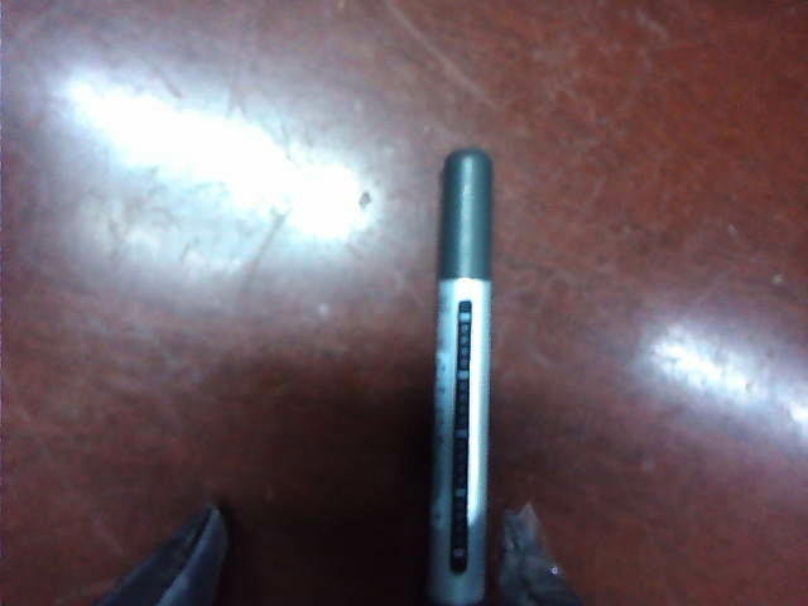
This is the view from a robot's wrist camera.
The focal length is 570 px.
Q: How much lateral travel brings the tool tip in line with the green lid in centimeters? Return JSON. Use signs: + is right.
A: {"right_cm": 1.8}
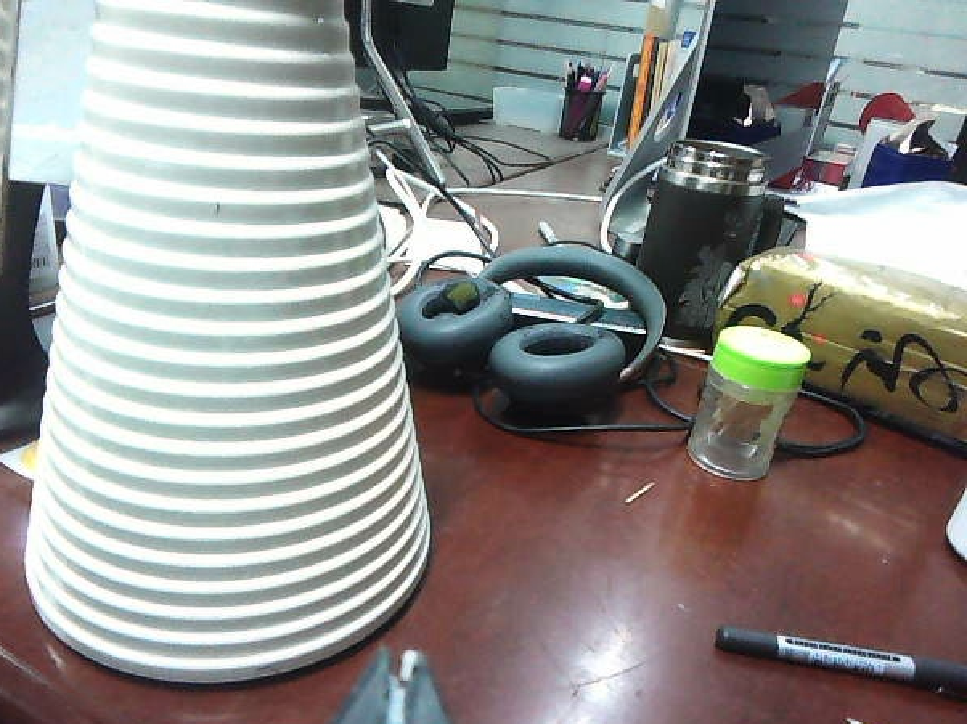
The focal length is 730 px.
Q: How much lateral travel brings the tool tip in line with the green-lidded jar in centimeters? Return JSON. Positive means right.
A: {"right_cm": 16.6}
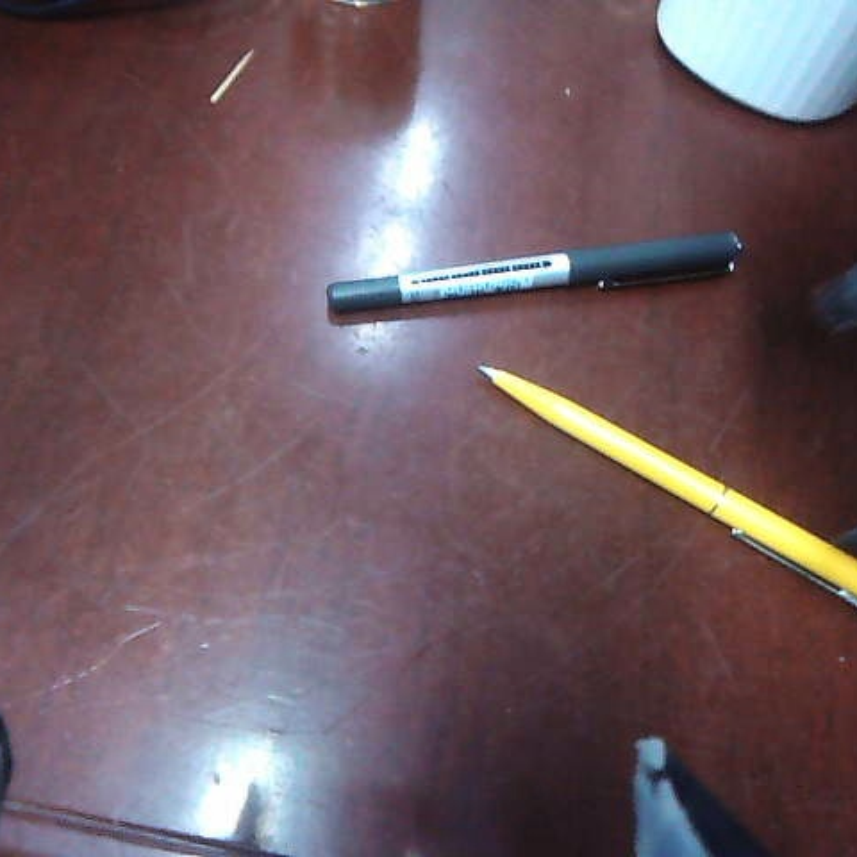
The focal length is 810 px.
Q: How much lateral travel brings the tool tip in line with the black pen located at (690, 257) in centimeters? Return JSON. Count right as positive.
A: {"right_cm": 10.2}
